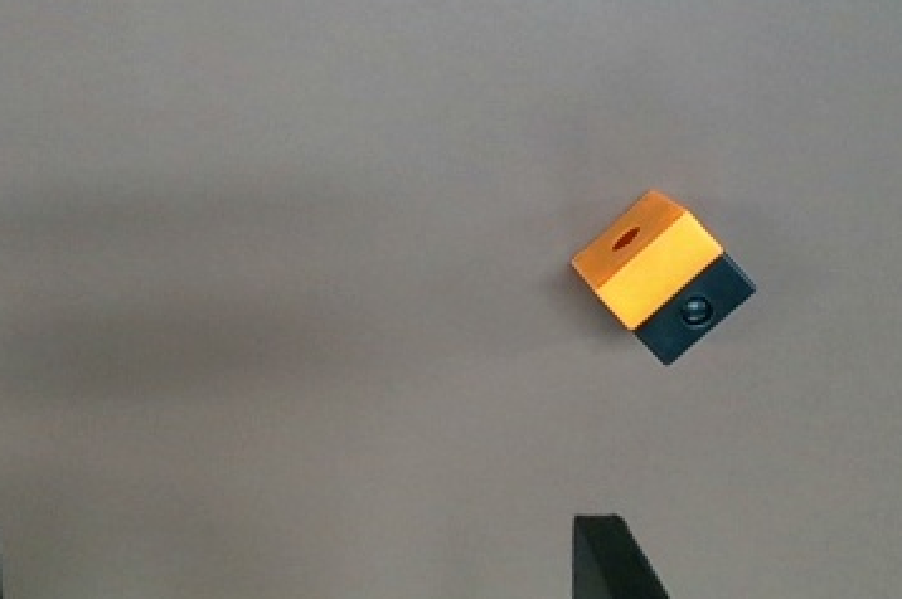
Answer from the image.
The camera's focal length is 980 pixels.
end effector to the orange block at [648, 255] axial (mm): 401
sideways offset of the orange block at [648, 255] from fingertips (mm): right by 188
